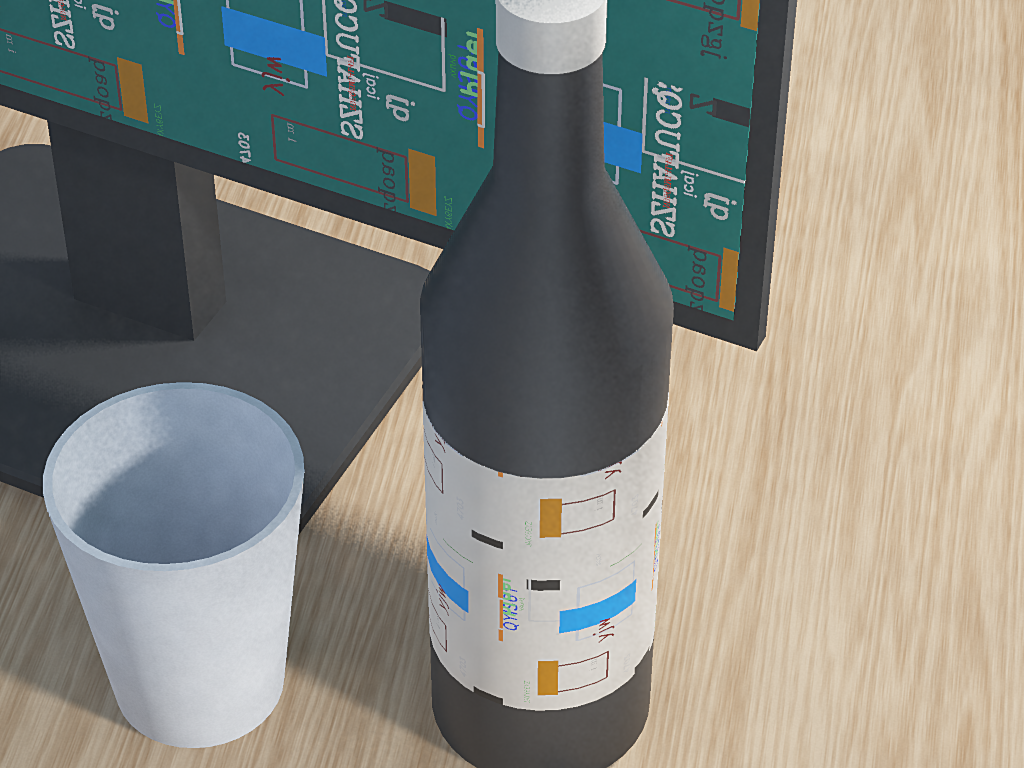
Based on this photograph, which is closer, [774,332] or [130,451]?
[130,451]

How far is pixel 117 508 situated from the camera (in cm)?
90.8

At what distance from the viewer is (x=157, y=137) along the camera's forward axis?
3.158 feet

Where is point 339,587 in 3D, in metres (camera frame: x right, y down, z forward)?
(-0.062, 0.073, 0.968)

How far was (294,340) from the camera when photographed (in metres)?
1.046

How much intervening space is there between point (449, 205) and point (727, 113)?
123mm

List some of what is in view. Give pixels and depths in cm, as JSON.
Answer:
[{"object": "cup", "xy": [182, 506], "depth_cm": 92.1}]

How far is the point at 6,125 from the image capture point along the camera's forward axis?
115.6 cm

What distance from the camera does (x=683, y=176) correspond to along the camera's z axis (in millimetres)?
860

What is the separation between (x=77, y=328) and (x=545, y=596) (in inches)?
11.53

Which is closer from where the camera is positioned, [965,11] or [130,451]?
[130,451]

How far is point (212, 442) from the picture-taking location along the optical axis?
904mm

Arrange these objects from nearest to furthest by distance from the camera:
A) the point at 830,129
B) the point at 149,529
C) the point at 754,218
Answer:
the point at 754,218
the point at 149,529
the point at 830,129

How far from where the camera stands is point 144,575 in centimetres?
83.6

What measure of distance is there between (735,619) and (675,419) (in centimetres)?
10.2

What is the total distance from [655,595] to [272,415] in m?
0.139

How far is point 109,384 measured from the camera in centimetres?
102.8

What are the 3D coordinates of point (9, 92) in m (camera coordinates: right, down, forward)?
(-0.184, -0.107, 0.983)
